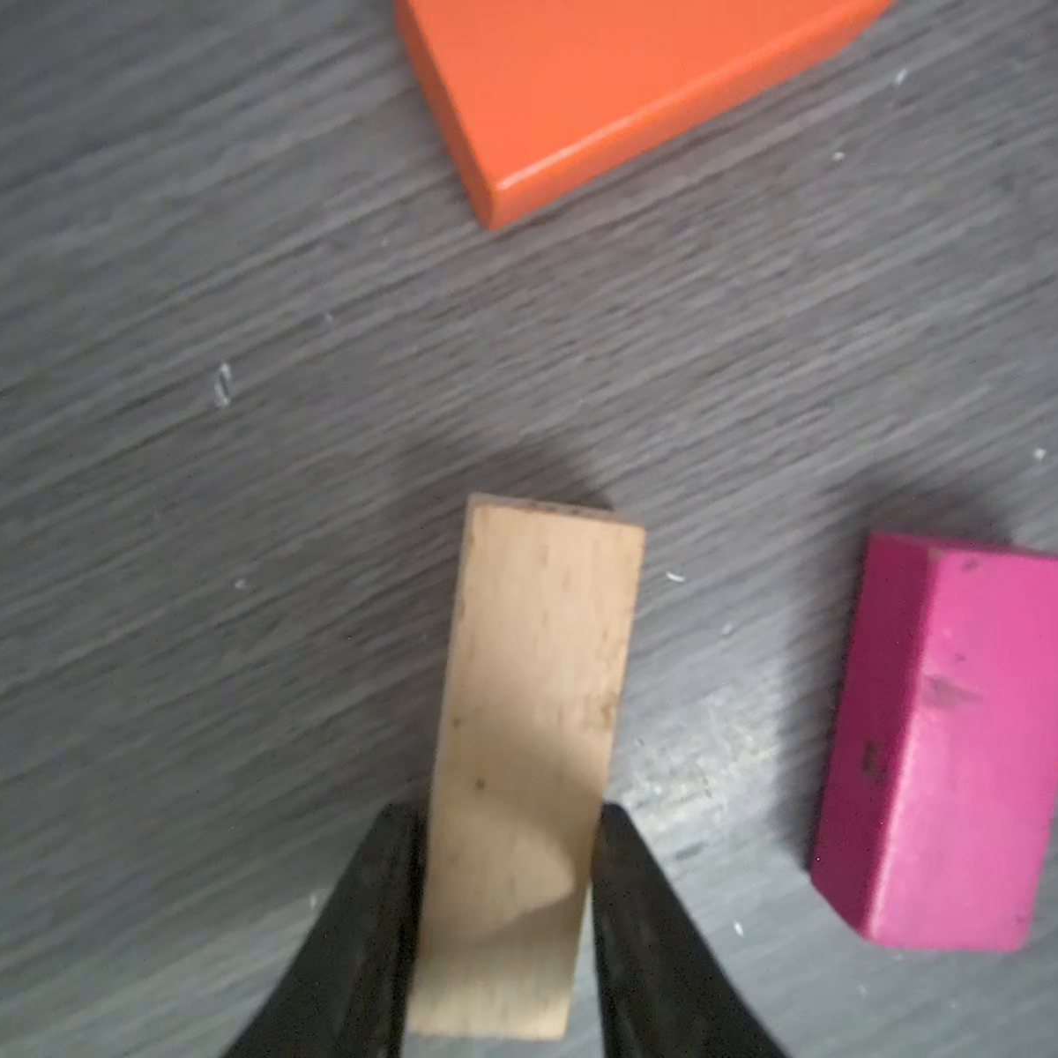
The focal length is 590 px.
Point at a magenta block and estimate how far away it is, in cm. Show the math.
Position in the image: (957, 741)
Edge pixels: (912, 950), (989, 546)
Size in pixels = sqrt((989 - 912)^2 + (950 - 546)^2) = 411 px
Physical size ≈ 6.0 cm
Distance = focal length * physical size / size in pixels = 590 * 6.0 / 411 = 8.6 cm
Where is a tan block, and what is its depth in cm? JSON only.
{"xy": [534, 696], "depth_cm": 8.0}
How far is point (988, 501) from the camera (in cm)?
10.0
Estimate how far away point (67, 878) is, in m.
0.094
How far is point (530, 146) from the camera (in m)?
0.072
